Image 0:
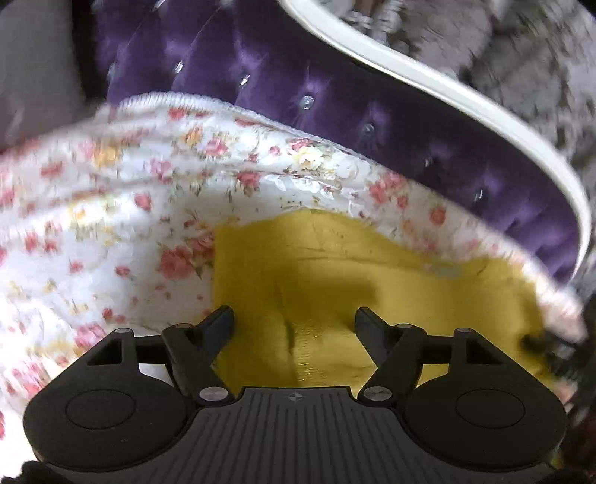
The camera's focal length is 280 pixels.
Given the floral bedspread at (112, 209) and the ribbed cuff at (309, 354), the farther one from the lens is the floral bedspread.
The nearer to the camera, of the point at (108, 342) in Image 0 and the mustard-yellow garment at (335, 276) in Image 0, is the point at (108, 342) in Image 0.
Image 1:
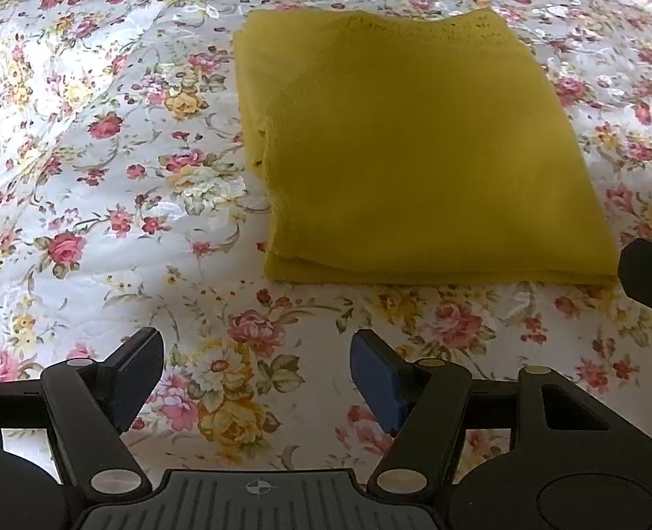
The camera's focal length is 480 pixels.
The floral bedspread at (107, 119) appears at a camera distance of 0.29 m.
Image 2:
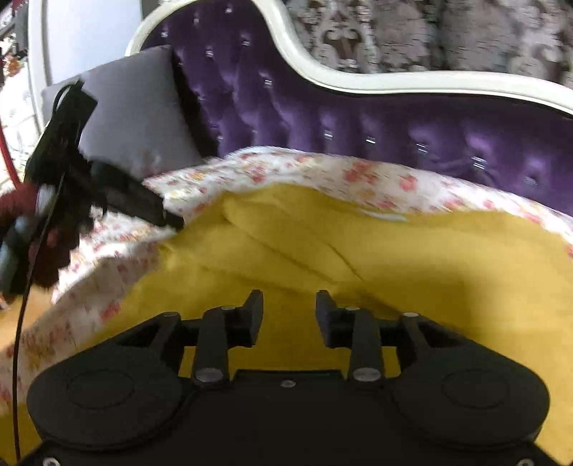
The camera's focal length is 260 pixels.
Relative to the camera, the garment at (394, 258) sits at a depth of 0.22 m.
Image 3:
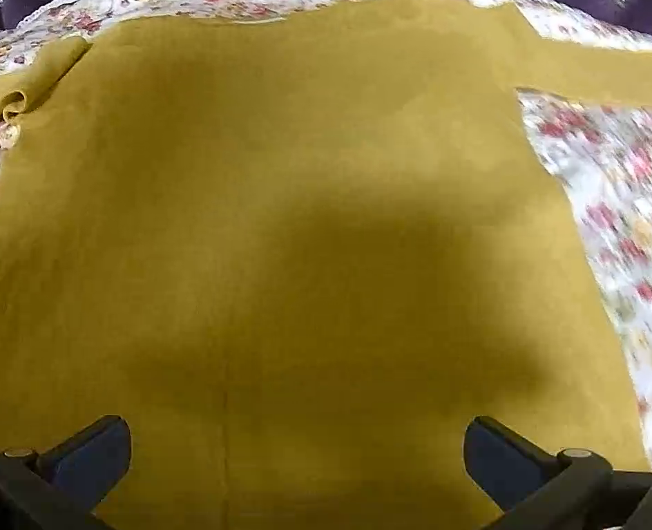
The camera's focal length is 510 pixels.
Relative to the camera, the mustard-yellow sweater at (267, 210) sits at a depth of 0.28 m.
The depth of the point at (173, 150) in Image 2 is 0.53 m.
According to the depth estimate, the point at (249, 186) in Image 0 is 0.23 m from the camera.
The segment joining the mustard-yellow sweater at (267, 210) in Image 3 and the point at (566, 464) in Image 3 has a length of 0.22 m.
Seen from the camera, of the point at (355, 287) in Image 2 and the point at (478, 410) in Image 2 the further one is the point at (355, 287) in Image 2.
